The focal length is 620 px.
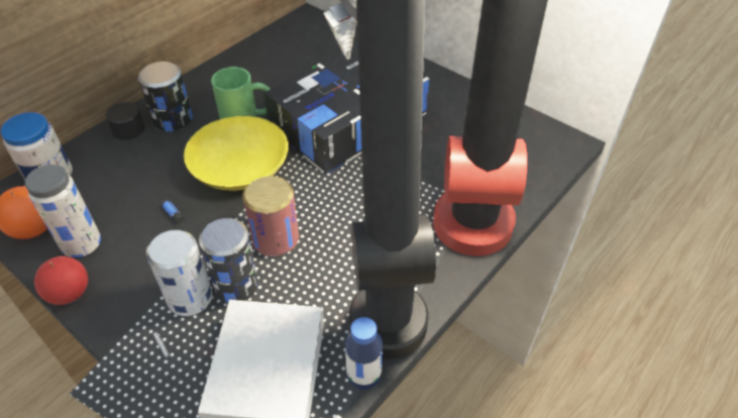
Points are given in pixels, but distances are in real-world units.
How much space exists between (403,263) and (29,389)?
1.467 m

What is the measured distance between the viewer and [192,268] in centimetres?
82.6

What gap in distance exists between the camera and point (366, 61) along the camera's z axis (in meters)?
0.598

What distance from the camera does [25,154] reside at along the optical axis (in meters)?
0.993

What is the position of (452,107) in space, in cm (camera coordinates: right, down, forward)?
(16.3, -19.7, 121.3)

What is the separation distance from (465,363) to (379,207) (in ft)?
3.950

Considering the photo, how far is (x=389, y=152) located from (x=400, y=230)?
0.101 meters

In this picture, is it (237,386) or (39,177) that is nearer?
(237,386)

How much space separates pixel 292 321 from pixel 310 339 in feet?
0.125

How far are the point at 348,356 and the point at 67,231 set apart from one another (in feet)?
1.541

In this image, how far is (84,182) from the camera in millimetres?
1074

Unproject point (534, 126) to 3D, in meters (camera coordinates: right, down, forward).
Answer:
(0.311, -0.154, 1.175)

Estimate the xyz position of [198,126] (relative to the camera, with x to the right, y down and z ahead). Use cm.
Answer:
(-32.3, -15.6, 117.3)

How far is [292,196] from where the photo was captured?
906 mm

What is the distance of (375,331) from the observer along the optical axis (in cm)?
74.4

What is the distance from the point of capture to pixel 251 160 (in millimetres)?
1105

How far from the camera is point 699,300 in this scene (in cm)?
192.3

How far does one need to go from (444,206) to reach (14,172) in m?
0.757

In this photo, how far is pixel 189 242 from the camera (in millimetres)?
827
